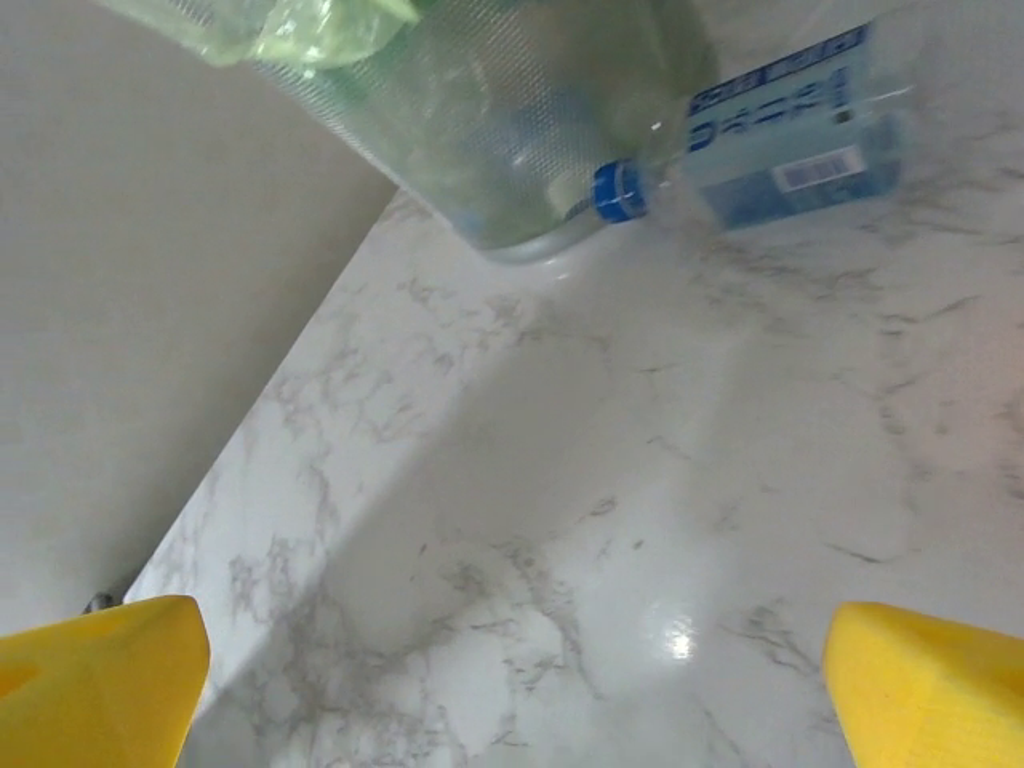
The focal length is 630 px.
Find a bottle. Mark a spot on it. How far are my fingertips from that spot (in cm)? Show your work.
Where the fingertips would meet: at (515, 632), depth ≈ 9.3 cm
Bottle: at (872, 111), depth ≈ 23.2 cm
Forward = object depth − fingertip depth = 23.2 − 9.3 = 13.9 cm
Right of the fingertips ≈ 13.4 cm
Down from the fingertips ≈ -13.9 cm
Total distance = √(forward² + right² + down²) = √(13.9² + 13.4² + (-13.9)²) = 23.8 cm
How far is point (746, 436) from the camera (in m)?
0.251
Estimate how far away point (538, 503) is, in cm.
30.7
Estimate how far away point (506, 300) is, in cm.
42.1
